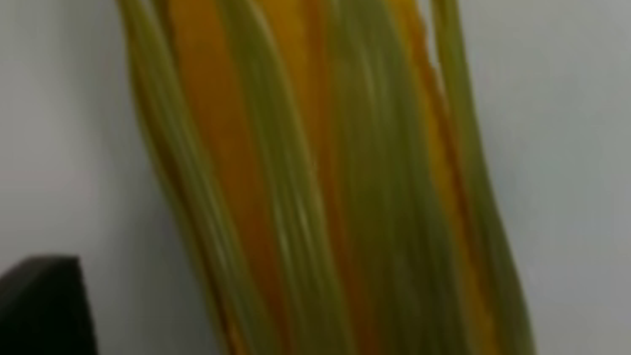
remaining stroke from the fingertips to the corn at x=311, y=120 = 2.0 cm.
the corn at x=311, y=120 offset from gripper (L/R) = Left: 1.9 cm.
